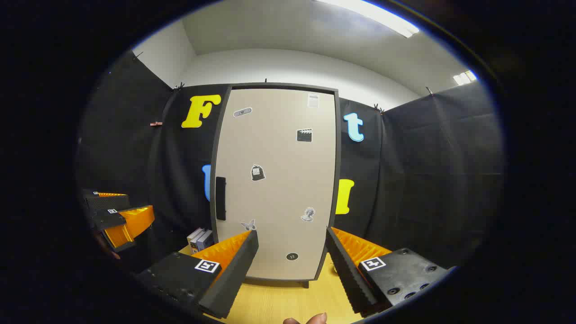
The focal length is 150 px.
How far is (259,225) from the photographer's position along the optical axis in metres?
0.389

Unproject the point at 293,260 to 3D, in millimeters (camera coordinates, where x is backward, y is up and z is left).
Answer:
(-387, -357, -15)

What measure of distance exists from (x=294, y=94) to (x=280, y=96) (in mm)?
48

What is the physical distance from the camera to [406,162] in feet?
2.490

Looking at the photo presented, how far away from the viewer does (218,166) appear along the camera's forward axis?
0.394 m

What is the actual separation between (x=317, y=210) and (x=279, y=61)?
4.671 feet

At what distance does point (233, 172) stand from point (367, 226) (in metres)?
1.164

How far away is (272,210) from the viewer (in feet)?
1.292

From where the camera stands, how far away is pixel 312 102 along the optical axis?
0.422 m

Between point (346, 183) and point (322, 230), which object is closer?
point (322, 230)

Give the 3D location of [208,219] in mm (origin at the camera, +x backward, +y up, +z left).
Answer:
(-810, -417, 545)

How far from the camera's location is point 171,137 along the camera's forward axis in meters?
0.720

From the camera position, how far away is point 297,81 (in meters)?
1.062

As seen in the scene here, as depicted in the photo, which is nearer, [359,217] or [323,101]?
[323,101]

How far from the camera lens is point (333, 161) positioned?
405mm

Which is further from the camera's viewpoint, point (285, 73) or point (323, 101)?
point (285, 73)

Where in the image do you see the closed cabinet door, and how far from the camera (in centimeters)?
(276, 180), 39.9 centimeters

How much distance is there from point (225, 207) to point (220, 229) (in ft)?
0.295
